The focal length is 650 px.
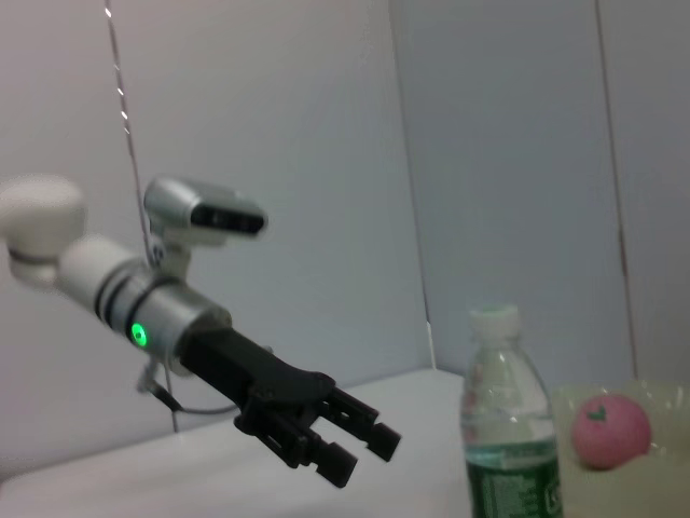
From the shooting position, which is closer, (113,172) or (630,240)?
(630,240)

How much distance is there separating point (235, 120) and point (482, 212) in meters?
0.353

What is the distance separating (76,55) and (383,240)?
0.475 meters

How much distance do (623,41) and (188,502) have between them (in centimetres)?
59.8

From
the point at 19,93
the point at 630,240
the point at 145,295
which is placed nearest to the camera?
the point at 145,295

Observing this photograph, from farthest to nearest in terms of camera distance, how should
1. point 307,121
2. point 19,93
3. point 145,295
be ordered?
point 307,121
point 19,93
point 145,295

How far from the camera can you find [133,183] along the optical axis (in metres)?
0.839

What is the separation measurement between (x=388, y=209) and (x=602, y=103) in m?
0.391

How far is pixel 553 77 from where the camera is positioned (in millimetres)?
697

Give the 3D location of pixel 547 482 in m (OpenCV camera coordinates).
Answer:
(0.119, 0.136, 0.404)

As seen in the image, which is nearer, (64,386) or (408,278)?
(64,386)

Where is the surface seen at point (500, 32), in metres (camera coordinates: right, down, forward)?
(0.171, -0.263, 0.760)

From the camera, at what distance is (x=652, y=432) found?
0.573 metres

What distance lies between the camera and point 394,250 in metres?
0.985

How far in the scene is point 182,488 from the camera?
2.191 ft

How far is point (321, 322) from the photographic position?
0.946 metres

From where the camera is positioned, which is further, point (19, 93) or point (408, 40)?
point (408, 40)

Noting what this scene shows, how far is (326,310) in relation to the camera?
0.947 m

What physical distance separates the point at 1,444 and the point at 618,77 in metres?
0.793

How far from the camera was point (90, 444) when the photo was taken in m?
0.826

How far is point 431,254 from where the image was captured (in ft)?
3.169

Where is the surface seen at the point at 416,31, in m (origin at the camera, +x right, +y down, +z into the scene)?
(0.089, -0.317, 0.910)

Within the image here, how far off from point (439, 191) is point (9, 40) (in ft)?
1.874
